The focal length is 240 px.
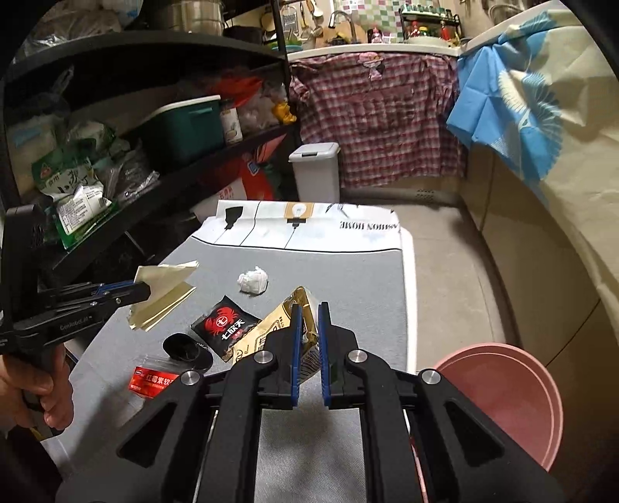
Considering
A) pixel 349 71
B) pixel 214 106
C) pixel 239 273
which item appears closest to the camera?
pixel 239 273

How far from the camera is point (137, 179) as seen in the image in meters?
0.410

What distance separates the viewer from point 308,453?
15.8 cm

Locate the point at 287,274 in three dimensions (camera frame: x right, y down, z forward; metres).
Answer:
(-0.034, 0.032, 0.370)

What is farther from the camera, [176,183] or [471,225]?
[471,225]

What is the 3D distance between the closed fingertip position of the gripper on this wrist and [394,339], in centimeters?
15.7

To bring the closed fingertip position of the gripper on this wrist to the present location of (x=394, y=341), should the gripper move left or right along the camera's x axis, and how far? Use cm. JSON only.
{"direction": "right", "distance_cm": 9.3}

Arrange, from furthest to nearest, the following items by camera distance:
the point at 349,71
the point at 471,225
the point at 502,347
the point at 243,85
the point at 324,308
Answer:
the point at 471,225 → the point at 349,71 → the point at 243,85 → the point at 502,347 → the point at 324,308

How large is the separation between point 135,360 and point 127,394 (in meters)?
0.057

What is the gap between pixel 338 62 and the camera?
80.8cm

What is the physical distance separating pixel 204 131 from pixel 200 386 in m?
0.666

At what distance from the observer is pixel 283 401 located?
0.065 m

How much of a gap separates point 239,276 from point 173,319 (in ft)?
0.422

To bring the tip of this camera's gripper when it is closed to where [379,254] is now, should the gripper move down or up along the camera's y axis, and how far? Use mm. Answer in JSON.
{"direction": "up", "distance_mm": 35}

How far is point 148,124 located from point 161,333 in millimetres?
499

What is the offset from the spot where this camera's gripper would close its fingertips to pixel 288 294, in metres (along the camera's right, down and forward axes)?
(-0.031, 0.022, 0.206)

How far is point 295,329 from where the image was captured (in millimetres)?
97

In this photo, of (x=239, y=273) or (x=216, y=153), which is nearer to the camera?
(x=239, y=273)

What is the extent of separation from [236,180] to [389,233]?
0.594 metres

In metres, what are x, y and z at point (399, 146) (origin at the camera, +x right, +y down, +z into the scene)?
(0.420, -0.499, 0.976)

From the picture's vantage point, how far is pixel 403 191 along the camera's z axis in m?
1.151

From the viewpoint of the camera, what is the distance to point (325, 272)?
35.9cm

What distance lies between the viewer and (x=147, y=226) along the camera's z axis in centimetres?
55.1

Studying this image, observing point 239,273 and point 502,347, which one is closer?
point 502,347

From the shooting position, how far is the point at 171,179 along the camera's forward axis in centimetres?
44.1

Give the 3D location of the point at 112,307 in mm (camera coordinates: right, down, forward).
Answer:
(-169, 46, 148)

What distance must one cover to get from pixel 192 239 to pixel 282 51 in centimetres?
98.0
